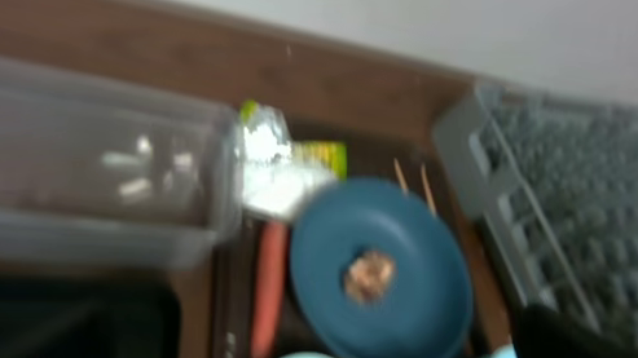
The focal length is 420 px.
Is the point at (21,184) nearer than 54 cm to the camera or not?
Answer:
Yes
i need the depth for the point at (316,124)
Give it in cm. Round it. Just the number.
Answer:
55
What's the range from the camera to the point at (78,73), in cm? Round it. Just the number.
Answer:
46
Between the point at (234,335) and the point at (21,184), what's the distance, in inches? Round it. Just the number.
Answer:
9
